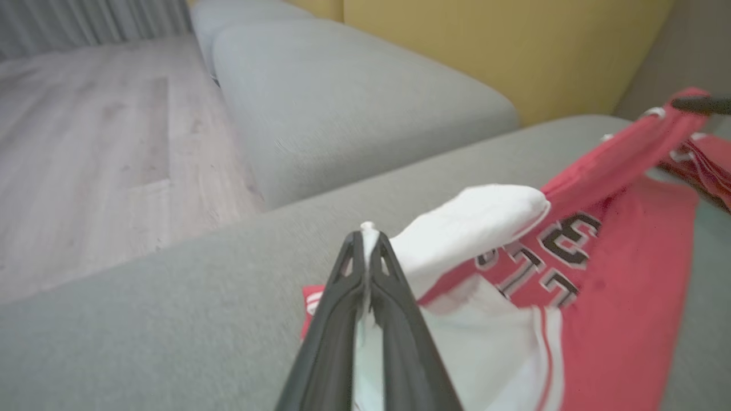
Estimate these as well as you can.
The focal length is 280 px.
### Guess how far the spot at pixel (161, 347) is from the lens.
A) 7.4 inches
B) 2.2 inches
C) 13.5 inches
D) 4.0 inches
A) 7.4 inches

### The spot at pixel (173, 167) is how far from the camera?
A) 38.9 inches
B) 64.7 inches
A) 38.9 inches

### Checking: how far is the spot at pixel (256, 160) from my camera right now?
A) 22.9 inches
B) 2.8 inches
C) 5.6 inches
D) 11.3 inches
A) 22.9 inches

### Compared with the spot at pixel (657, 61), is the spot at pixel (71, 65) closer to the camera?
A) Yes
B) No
B) No

